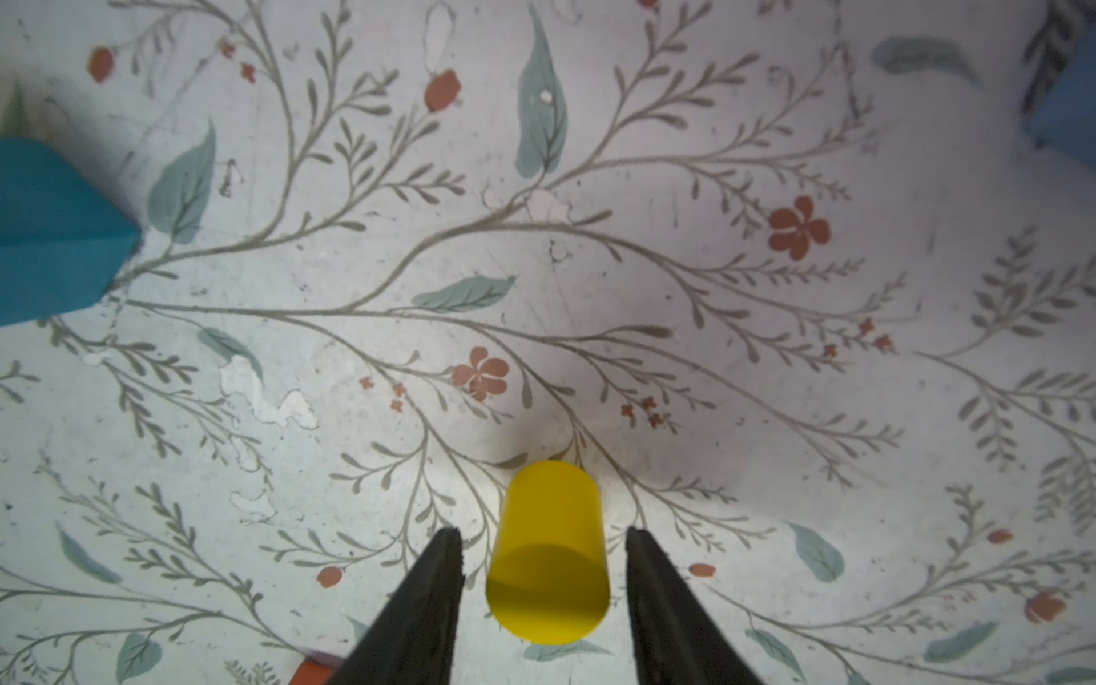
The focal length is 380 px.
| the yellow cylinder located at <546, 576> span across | 2.7 centimeters |
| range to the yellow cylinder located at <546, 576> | 8.7 centimeters |
